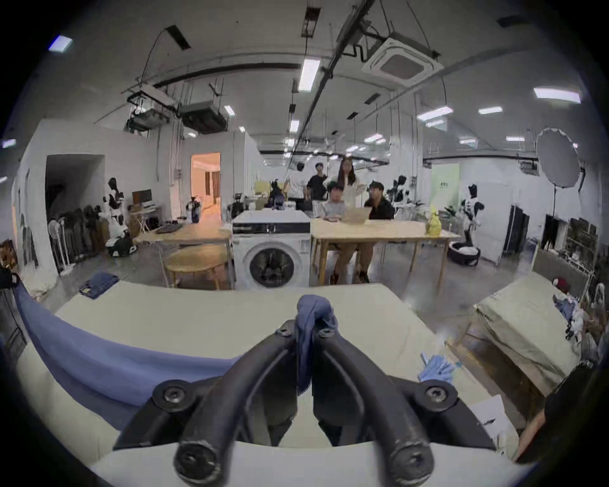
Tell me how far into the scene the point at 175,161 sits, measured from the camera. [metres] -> Around 4.6 metres
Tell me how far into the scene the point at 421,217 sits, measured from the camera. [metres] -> Around 3.8 metres
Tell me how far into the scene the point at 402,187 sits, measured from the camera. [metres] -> Around 3.6 metres
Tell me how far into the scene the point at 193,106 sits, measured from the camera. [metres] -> Around 3.4 metres
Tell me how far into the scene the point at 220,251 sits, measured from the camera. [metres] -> Around 1.8 metres
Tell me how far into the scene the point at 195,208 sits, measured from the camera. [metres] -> Around 3.1 metres
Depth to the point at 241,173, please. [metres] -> Around 5.6 metres
